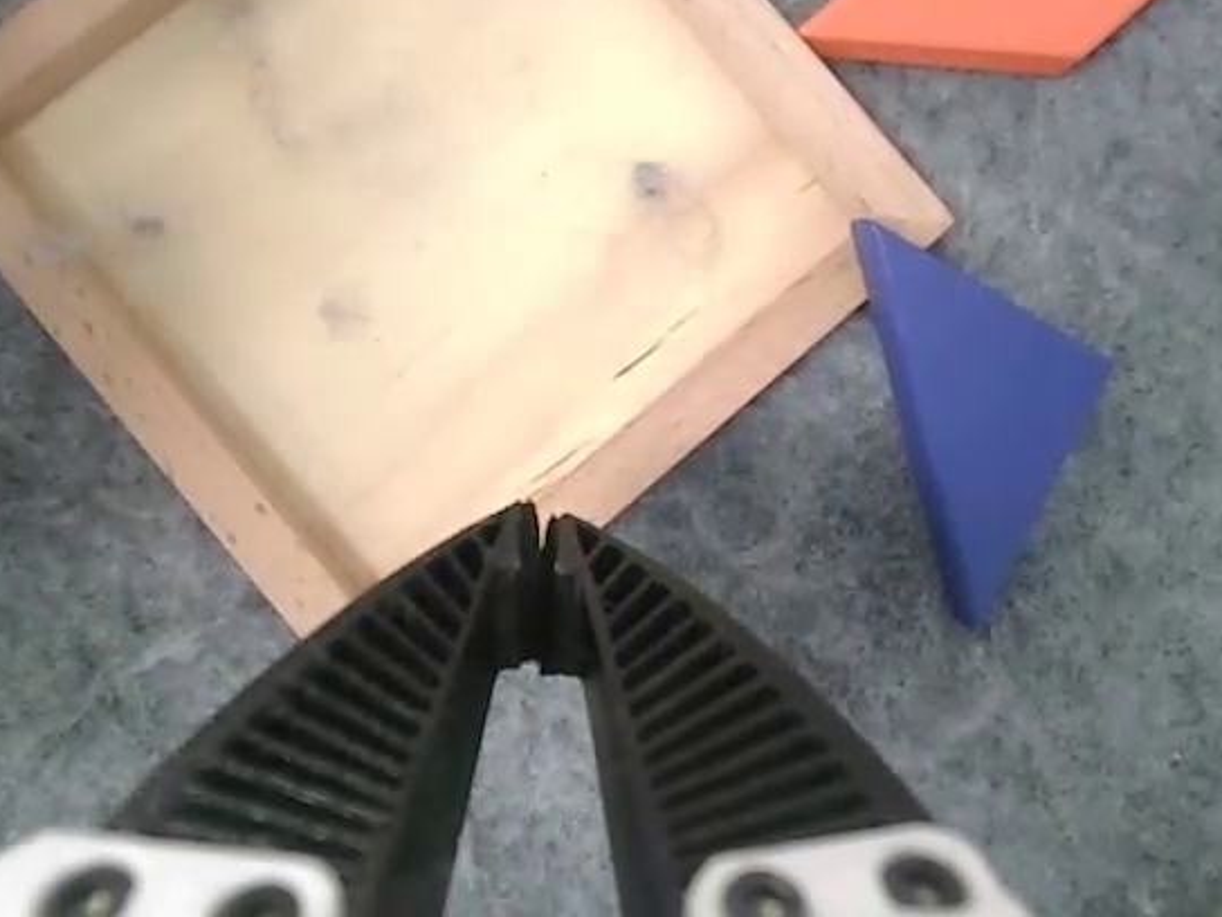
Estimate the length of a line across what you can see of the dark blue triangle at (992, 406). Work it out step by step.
Real span ≈ 3.4 cm
Opposite edges: (902, 430), (1109, 375)
Span in pixels = sqrt((1109 - 902)^2 + (430 - 375)^2) = 214 px
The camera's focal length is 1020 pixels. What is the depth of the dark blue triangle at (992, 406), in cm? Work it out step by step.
Depth = focal length * real span / span in pixels = 1020 * 3.4 / 214 = 16.2 cm
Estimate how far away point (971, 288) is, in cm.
16.6
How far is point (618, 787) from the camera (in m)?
0.091
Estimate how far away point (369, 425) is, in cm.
16.9
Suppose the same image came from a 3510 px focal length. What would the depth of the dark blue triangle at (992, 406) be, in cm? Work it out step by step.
Depth = focal length * real span / span in pixels = 3510 * 3.4 / 214 = 55.8 cm
